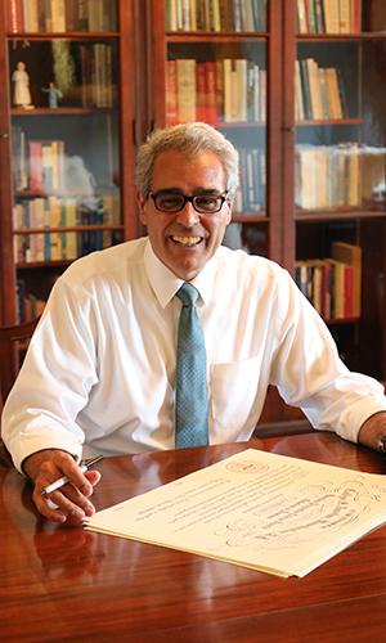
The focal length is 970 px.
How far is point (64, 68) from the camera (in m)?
3.38
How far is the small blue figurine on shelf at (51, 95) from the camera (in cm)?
339.6
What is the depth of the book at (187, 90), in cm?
348.0
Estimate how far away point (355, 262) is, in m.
3.89
